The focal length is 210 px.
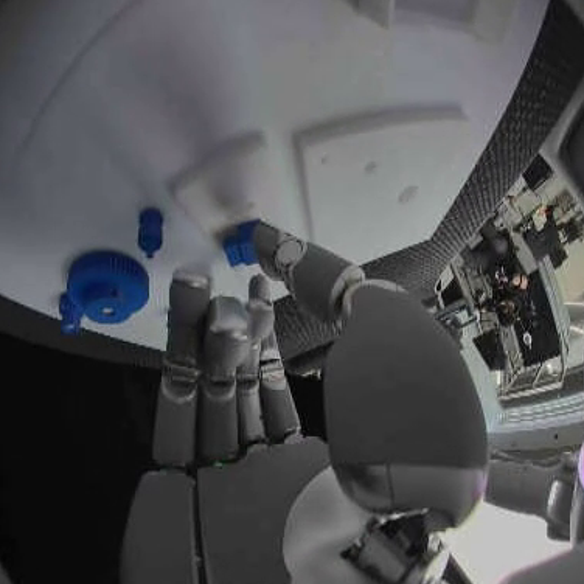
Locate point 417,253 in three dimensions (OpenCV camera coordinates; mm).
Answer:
(181, -48, 270)

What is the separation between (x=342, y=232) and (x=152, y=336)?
0.224 m

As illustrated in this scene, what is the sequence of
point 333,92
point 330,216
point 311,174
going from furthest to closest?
1. point 330,216
2. point 311,174
3. point 333,92

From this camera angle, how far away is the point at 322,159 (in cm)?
10.5

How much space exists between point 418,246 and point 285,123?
239 mm

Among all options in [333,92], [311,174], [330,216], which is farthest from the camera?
[330,216]

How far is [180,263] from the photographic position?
140mm

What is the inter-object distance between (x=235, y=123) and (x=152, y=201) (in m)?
0.055

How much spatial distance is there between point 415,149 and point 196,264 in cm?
16.3

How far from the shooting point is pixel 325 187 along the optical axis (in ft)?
0.404

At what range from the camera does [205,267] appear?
15.4cm

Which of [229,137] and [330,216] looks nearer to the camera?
[229,137]

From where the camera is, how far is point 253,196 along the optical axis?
0.115 m

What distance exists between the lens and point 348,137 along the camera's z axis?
9.6 cm

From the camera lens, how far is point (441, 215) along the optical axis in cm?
18.7

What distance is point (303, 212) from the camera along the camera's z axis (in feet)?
0.461

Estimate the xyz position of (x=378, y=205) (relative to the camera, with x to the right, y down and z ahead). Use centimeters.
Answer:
(6.6, -5.5, 14.9)

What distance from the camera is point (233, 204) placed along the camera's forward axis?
11.4 centimetres

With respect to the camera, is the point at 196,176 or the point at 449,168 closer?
the point at 196,176

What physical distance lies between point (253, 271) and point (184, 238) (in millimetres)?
66

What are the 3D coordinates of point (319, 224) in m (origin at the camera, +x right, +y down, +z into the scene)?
(0.020, -0.041, 0.154)

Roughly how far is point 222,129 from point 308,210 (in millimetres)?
71

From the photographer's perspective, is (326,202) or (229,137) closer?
(229,137)
